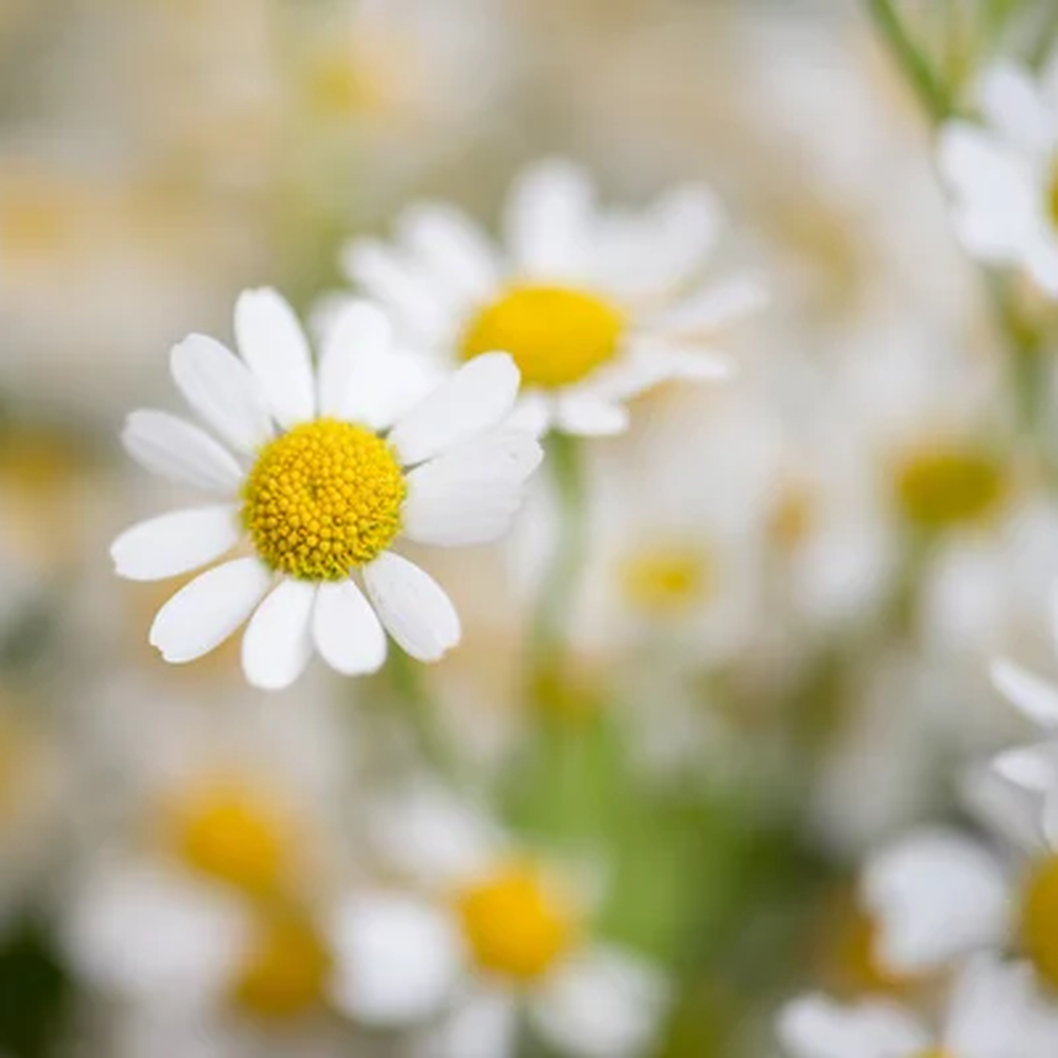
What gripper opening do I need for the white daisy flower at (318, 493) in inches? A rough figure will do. 1
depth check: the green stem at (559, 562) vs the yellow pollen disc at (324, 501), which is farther green stem
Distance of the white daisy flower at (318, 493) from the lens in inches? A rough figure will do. 5
